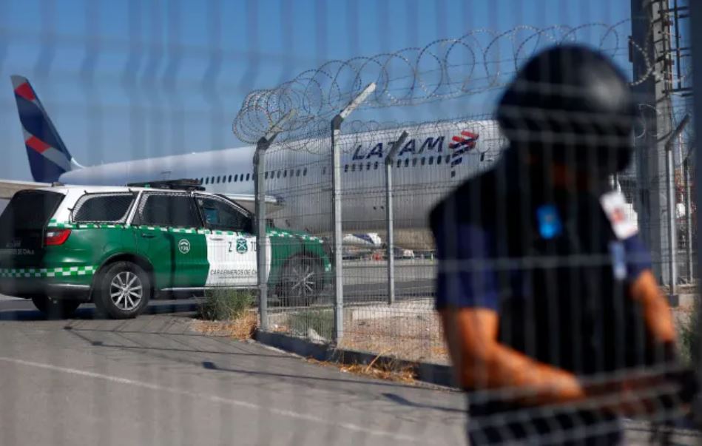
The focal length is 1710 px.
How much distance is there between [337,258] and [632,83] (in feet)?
14.6

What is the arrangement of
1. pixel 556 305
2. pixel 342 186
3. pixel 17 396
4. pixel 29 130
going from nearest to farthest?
1. pixel 556 305
2. pixel 29 130
3. pixel 17 396
4. pixel 342 186

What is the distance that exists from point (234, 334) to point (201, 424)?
8.32 meters

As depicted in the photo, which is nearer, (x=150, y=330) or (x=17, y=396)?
(x=17, y=396)

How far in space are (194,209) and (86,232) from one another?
2514 mm

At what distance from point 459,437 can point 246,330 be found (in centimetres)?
903

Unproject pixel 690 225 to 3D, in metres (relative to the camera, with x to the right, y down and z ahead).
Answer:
(2.85, 0.02, 14.34)

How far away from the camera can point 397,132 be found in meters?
12.6

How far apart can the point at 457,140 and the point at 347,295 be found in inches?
162

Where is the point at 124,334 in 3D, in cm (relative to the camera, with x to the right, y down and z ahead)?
(-242, 119, 1823)

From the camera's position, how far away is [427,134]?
12422 mm

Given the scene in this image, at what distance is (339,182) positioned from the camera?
1495cm

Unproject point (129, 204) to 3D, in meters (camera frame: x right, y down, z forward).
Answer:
(-2.70, -0.23, 20.86)

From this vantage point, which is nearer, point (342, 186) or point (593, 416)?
point (593, 416)

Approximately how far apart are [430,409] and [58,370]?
3.66 meters

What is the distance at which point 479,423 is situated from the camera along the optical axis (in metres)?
4.29

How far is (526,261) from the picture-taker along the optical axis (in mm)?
4191

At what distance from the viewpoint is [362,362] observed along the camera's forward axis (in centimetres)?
1441

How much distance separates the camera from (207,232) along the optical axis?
22172mm

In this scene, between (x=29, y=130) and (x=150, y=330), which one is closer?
(x=29, y=130)

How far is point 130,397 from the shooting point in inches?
466

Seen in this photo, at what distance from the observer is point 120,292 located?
2037 centimetres

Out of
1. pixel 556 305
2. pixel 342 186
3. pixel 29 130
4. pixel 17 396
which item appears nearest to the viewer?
pixel 556 305
